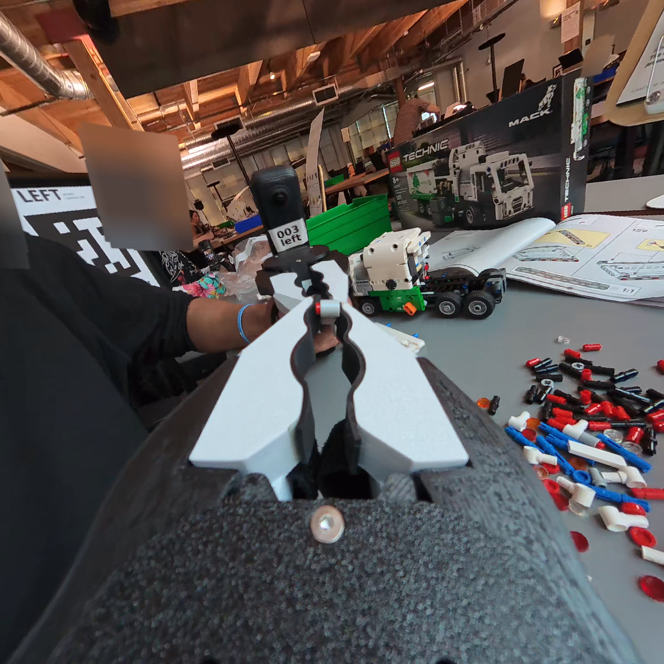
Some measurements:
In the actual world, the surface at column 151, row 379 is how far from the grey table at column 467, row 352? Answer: 74.9 centimeters
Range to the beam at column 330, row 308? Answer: 12.5 centimeters
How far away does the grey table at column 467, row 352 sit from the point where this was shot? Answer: 27.0 centimeters
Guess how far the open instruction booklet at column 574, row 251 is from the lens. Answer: 33.1 centimeters
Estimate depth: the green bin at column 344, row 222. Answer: 68.6 centimeters
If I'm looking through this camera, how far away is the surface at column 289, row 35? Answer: 339.8 centimeters
